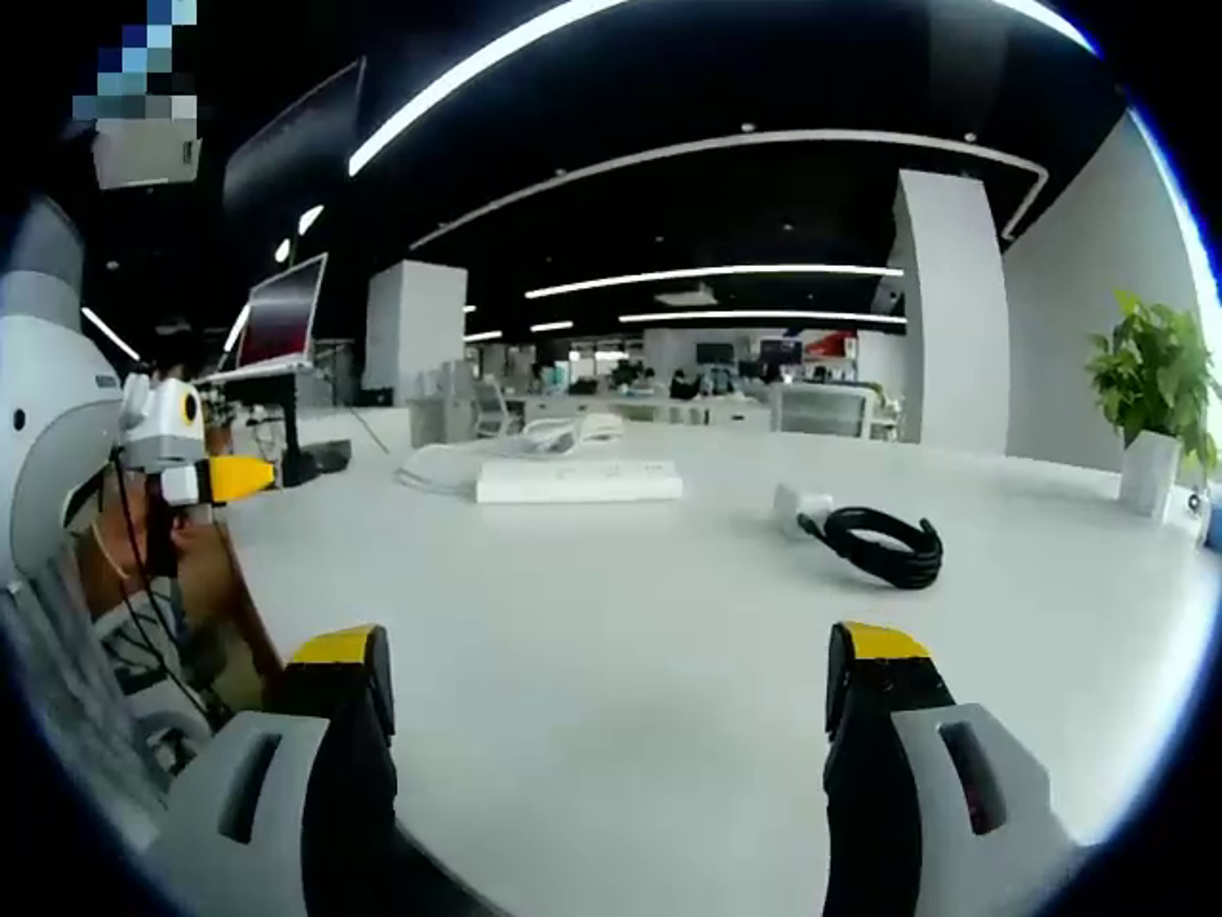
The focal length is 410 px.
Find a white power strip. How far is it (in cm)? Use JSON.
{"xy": [566, 478], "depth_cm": 40.8}
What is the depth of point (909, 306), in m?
2.225
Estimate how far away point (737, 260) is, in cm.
441.4
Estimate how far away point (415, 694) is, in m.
0.136
